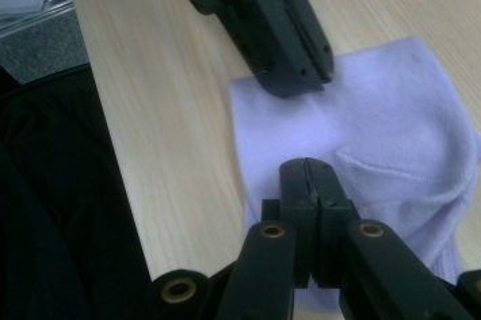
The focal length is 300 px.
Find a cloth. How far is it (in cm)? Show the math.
Location: (382, 125)
Edge pixels: (234, 110), (477, 170)
Apparent span = sqrt((477 - 234)**2 + (170 - 110)**2) = 250 px
Actual span ~ 10.1 cm
Distance from the camera = focal length * actual span / apparent span = 300 * 10.1 / 250 = 12.1 cm
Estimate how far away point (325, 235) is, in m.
0.068
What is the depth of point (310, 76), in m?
0.106
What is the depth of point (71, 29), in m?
0.777
